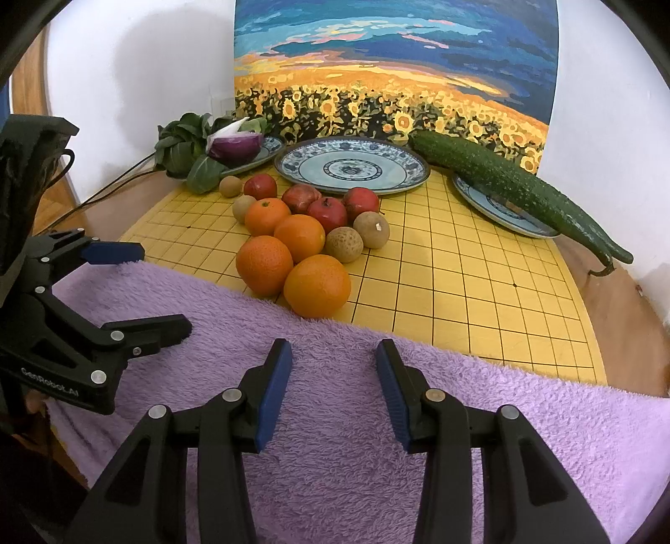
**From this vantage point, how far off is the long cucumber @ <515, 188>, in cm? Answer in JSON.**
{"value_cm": 20.8}

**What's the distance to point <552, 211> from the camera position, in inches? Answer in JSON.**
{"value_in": 7.3}

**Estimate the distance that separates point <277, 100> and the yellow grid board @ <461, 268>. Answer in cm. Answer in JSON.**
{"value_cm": 36.1}

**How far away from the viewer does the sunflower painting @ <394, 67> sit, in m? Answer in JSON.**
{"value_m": 0.253}

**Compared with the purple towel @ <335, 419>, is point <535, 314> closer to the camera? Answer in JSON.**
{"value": false}

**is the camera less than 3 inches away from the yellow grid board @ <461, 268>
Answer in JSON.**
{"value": false}

